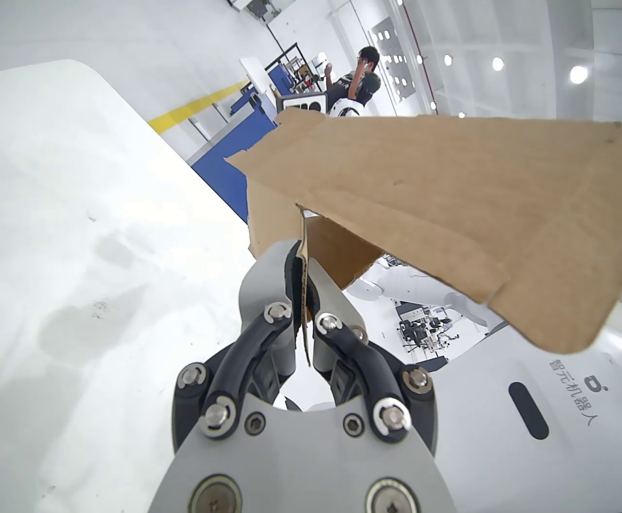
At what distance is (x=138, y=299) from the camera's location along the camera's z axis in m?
0.333

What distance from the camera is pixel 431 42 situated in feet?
17.961

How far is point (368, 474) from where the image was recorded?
0.048 metres

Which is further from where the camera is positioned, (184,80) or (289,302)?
(184,80)

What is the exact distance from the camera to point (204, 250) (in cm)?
48.6

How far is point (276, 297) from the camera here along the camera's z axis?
0.317ft

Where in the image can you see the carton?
[437,194]

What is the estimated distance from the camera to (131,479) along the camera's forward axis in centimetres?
23.7

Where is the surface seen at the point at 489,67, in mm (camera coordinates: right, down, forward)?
(3989, -4167, 4515)

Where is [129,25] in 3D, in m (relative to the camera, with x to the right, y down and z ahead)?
(-1.411, -1.931, 1.683)

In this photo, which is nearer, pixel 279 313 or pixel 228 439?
pixel 228 439

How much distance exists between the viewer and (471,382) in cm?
34.0

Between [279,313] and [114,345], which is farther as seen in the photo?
[114,345]

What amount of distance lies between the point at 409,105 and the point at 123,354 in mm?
8413

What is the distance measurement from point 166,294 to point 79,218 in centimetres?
15.9

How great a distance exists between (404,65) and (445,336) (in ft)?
24.272

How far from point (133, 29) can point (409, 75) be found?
22.872 ft

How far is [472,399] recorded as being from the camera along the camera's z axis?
324 millimetres
